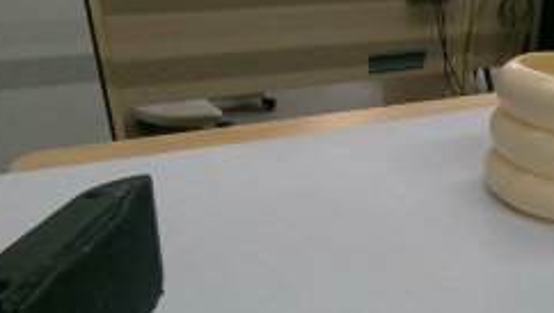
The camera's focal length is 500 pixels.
In this image, the depth of point 424,259 is roughly 11.6 inches.
The estimated depth of point 376,238 from the camera is 12.5 inches.
Point 424,259 and point 90,99 sit about 50.6 inches from each other.
